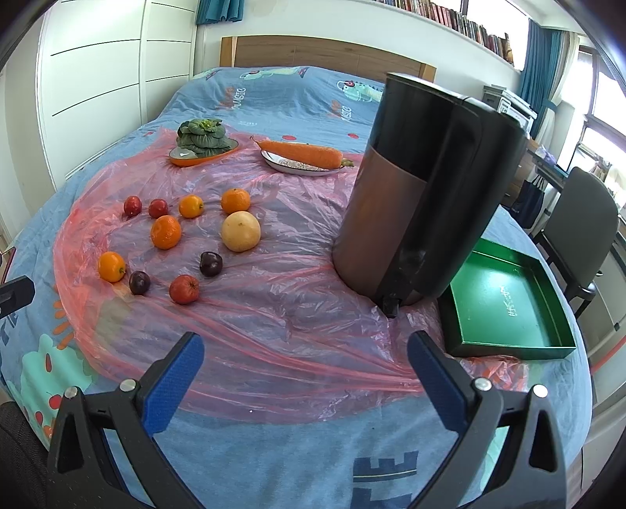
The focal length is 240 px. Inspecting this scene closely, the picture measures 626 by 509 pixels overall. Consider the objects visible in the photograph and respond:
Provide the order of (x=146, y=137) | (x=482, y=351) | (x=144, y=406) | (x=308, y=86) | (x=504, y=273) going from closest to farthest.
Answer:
(x=144, y=406) < (x=482, y=351) < (x=504, y=273) < (x=146, y=137) < (x=308, y=86)

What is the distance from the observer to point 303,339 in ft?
0.72

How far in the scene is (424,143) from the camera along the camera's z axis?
0.15 metres

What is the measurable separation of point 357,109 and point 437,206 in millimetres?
1118

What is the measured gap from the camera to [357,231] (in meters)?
0.25

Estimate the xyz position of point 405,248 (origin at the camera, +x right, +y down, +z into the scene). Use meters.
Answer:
(0.093, -0.013, 0.211)

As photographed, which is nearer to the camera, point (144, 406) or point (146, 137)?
point (144, 406)

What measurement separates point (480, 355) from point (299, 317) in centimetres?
21.8

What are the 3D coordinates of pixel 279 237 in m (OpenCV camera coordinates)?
(-0.034, -0.033, 0.318)

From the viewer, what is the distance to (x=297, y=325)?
23.0 centimetres

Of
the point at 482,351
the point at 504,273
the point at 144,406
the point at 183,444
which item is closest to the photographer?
the point at 144,406

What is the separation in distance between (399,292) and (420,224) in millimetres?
88

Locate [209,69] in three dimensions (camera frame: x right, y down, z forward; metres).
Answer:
(-0.755, -1.513, 1.311)

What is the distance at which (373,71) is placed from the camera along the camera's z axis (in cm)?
123.0

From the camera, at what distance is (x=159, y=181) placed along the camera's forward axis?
1.279ft

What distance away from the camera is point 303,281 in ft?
0.89

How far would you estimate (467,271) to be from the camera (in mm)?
323

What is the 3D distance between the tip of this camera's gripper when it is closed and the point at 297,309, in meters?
0.11

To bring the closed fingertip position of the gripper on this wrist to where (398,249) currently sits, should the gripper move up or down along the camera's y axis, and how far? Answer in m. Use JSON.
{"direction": "up", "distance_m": 0.049}

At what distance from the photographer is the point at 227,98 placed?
94.0cm

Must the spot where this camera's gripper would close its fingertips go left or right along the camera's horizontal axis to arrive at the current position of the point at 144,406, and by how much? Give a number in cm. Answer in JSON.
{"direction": "left", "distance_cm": 5.3}

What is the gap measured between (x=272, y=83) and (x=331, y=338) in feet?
3.99

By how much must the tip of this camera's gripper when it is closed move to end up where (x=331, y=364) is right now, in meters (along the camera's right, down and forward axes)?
(0.023, 0.055, 0.074)

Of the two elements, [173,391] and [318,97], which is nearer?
[173,391]

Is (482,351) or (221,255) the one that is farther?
(221,255)

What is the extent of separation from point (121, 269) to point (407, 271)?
0.33 metres

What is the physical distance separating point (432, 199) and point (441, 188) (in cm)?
1.3
